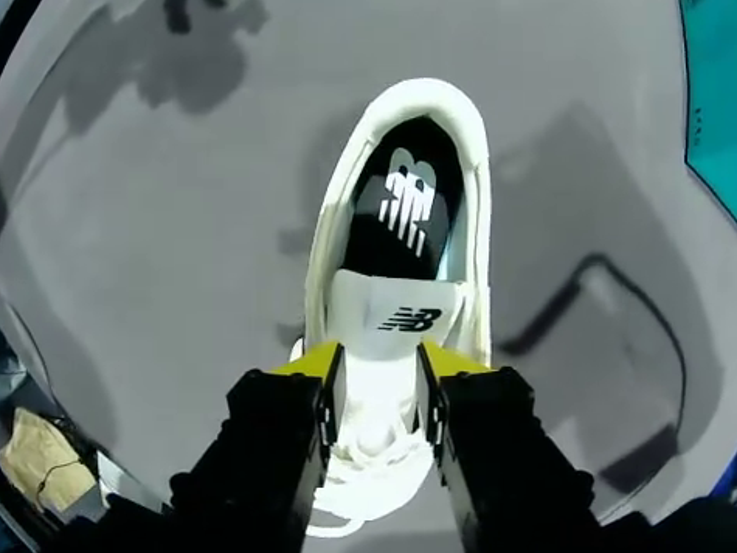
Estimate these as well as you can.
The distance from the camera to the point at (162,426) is 0.256 meters.
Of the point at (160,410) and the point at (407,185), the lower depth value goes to the point at (407,185).
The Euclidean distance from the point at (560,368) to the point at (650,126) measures 0.244 meters.
